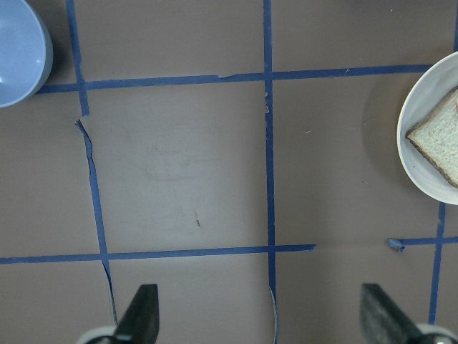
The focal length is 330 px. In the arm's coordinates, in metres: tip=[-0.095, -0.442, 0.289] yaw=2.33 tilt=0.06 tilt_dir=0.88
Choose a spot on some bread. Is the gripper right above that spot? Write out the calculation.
Bread: at (433, 136)
Where the gripper would land: (239, 178)
Error right in the image ~ 0.247 m
Error up in the image ~ 0.054 m
Image right, in the arm's axes = (cos(yaw), sin(yaw)) = (cos(2.33), sin(2.33)) = (-0.688, 0.725)
Image up, in the arm's axes = (-sin(yaw), cos(yaw)) = (-0.725, -0.688)
Move = error right * image right + error up * image up = 0.247 * (-0.688, 0.725) + 0.054 * (-0.725, -0.688) = (-0.209, 0.142) m
Goal = tip + move = (-0.095, -0.442) + (-0.209, 0.142) = (-0.304, -0.300) m
Distance to move = sqrt((-0.209)**2 + 0.142**2) = 0.253 m
Lined up (within 0.02 m)? 0.253 >= 0.02, so no
